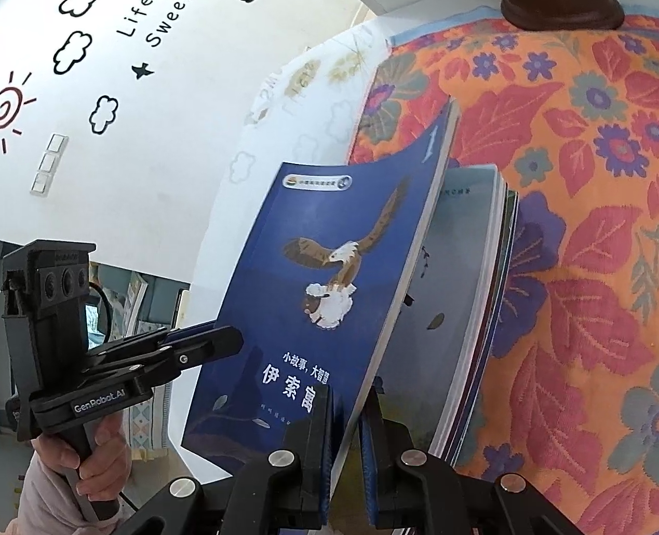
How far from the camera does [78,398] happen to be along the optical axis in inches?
4.56

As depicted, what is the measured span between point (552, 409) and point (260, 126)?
0.563 m

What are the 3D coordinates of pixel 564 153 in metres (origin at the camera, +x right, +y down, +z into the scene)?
(0.148, -0.081, 0.156)

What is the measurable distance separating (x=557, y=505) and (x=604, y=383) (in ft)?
0.239

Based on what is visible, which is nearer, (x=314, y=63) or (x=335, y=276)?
(x=335, y=276)

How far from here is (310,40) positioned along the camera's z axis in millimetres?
1617

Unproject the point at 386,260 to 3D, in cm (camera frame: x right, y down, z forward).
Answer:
(2.4, -0.3, 13.4)

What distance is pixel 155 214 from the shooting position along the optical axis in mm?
1161

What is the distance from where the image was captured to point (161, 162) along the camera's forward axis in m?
1.150

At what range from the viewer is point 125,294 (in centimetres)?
142.1

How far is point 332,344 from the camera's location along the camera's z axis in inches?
5.74

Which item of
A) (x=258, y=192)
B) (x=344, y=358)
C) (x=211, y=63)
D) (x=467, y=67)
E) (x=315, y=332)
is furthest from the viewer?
(x=211, y=63)

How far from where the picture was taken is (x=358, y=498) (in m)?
0.133

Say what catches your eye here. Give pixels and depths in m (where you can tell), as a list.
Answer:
- orange flowered cloth (623, 258)
- blue book (322, 284): 0.170 m

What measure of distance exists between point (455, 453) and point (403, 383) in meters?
0.058

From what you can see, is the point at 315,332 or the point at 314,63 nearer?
the point at 315,332

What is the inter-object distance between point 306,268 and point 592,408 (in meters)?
0.180

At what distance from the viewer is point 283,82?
0.526m
